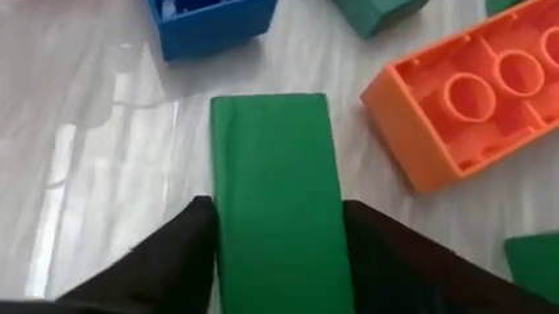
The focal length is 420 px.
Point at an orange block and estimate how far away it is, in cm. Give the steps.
Position in the image: (476, 96)
Opposite edges: (473, 27), (535, 139)
Apparent size = √((535 - 473)² + (139 - 27)²) = 128 px
True size ≈ 3.1 cm
Distance from the camera = focal length · true size / apparent size = 420 · 3.1 / 128 = 10.2 cm
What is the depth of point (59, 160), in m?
0.11
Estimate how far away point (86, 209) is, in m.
0.11
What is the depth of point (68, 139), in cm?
11.4
